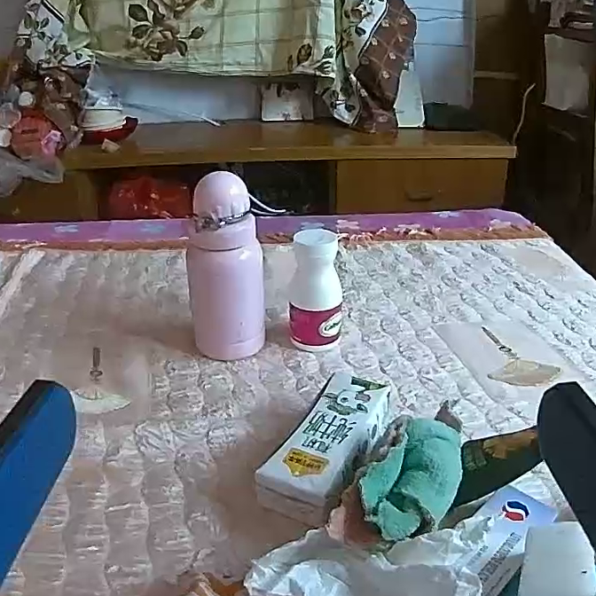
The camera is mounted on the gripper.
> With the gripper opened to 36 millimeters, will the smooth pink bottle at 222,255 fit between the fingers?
no
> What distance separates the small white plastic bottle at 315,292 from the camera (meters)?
~0.484 meters
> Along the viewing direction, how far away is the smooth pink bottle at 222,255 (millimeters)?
~452 millimeters
